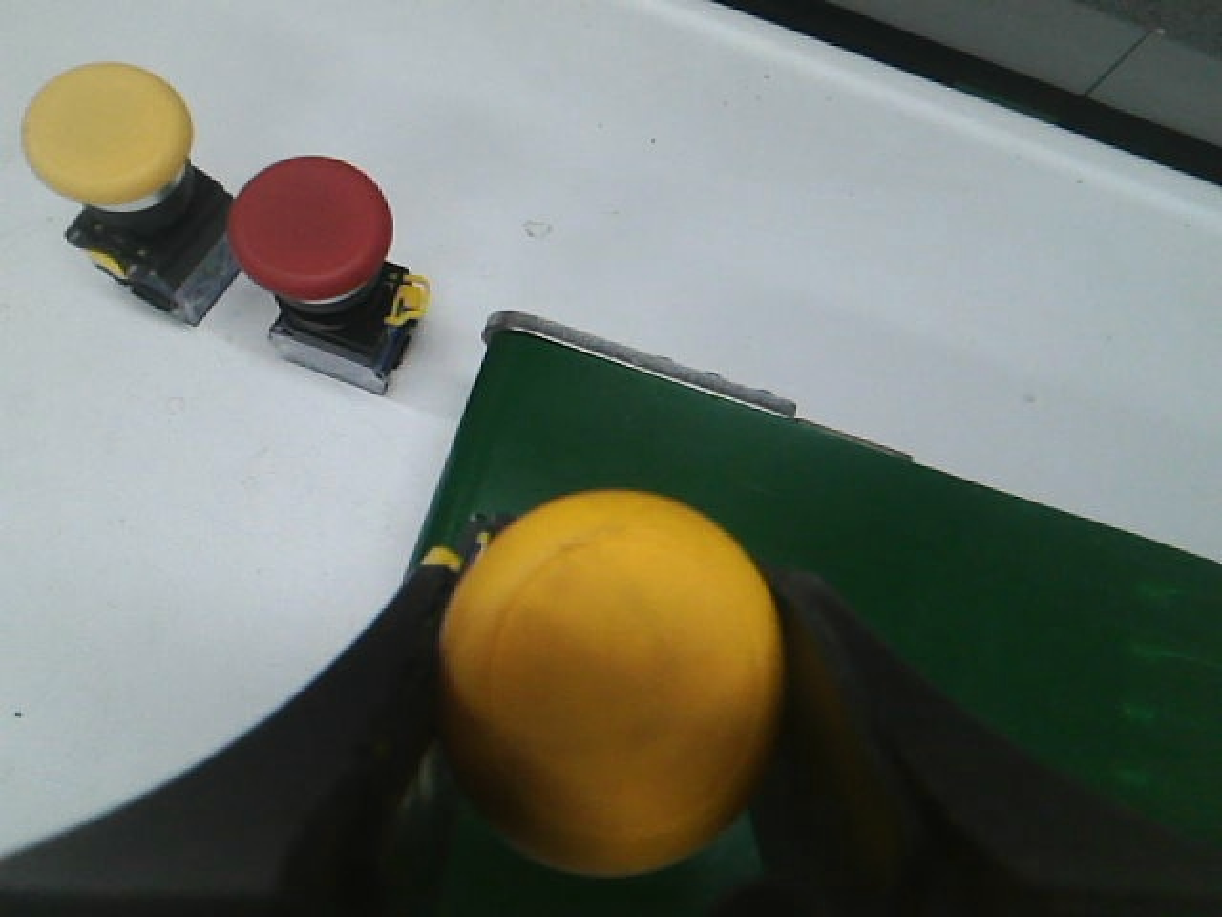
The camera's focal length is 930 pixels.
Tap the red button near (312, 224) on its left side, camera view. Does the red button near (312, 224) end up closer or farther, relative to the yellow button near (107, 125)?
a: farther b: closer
a
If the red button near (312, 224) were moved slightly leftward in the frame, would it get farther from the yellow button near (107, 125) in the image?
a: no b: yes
a
